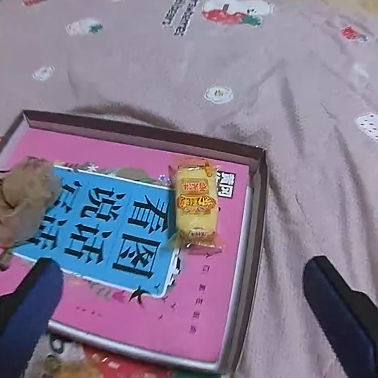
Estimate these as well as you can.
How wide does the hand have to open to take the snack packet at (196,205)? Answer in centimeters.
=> 4.1 centimeters
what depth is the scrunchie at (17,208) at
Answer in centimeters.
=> 28.3 centimeters
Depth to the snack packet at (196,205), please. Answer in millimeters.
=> 296 millimeters
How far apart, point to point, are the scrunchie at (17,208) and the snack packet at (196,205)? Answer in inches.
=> 7.0 inches
